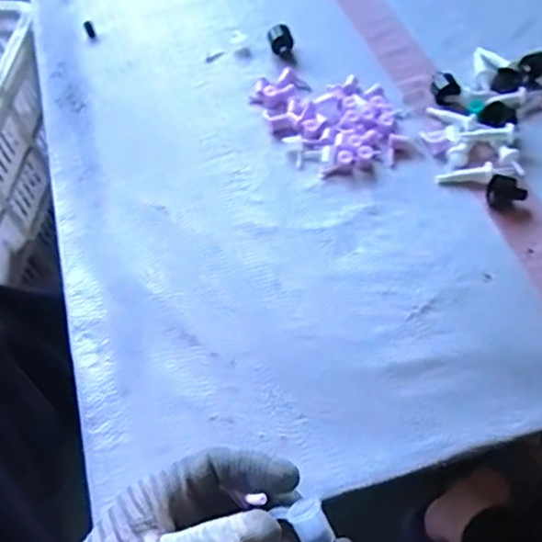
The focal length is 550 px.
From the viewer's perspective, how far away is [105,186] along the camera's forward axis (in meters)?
0.609

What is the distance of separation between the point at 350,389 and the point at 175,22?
1.758 ft

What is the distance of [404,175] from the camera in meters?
0.596

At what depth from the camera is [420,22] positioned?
714 mm

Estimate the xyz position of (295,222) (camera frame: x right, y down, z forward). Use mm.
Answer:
(25, -50, 573)

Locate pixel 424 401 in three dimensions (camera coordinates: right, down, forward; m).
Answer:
(0.132, 0.112, 0.474)

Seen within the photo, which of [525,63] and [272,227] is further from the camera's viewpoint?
[525,63]

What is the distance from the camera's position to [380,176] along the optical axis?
59.2 cm

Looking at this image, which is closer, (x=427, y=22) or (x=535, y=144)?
(x=535, y=144)

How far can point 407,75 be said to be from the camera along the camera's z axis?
66.9 cm

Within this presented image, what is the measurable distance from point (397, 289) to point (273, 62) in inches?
13.62

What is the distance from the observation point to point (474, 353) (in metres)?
0.492

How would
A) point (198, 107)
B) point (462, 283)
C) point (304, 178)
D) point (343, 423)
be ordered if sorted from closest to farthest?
point (343, 423), point (462, 283), point (304, 178), point (198, 107)

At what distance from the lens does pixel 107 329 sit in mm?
521

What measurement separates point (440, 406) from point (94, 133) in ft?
1.584

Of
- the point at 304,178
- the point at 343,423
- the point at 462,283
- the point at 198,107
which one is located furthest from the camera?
the point at 198,107

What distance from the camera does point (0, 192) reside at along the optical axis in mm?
750

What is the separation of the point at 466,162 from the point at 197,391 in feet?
1.212

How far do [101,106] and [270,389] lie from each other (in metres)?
0.410

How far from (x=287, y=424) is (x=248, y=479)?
0.589 ft

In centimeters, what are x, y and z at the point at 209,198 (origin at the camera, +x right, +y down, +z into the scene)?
(-6.6, -7.7, 59.3)

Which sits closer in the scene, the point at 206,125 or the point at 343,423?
the point at 343,423

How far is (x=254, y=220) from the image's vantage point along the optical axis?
22.72 inches
